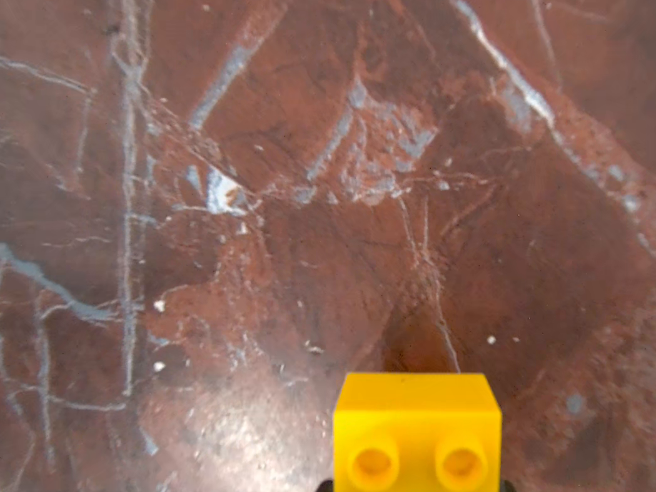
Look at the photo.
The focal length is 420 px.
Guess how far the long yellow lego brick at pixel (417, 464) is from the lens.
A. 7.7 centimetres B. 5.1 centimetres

A. 7.7 centimetres

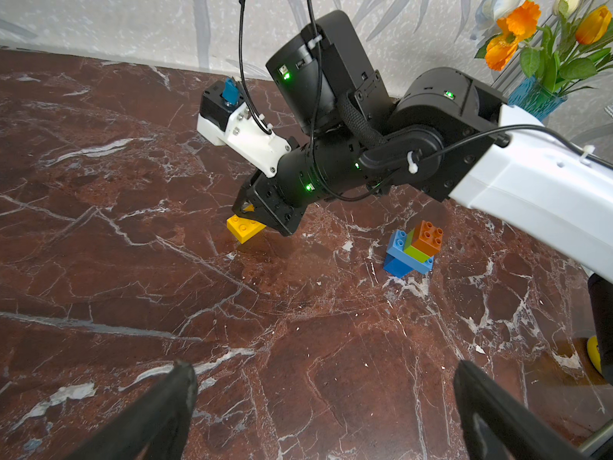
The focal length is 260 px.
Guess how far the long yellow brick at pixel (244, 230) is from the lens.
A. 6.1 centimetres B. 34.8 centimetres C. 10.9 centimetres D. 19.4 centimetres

B. 34.8 centimetres

